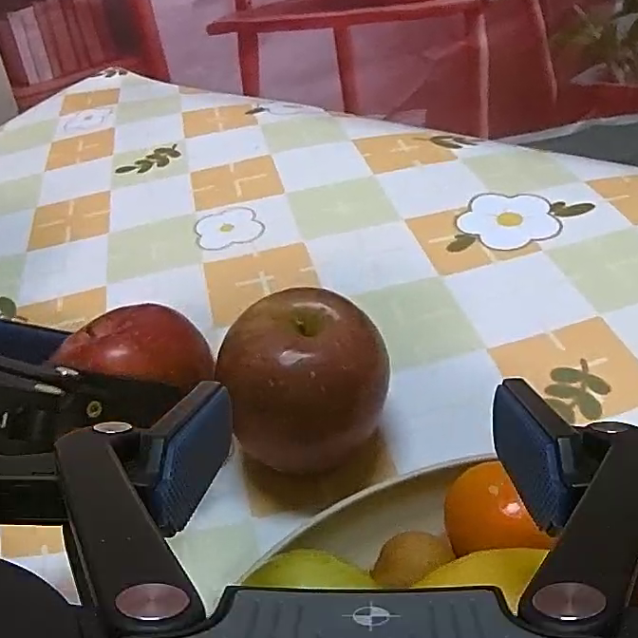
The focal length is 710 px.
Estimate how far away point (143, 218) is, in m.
0.418
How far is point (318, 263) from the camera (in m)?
0.361
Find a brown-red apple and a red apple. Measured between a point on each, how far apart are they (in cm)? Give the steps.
Brown-red apple: pixel (306, 382), depth ≈ 22.4 cm
Red apple: pixel (135, 344), depth ≈ 23.3 cm
Gap in the image plane ≈ 6.1 cm
Depth gap = 23.3 - 22.4 = 0.9 cm
Straight-line distance = √(gap in the image plane² + depth gap²) = √(6.1² + 0.9²) = 6.2 cm
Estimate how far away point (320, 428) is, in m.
0.223
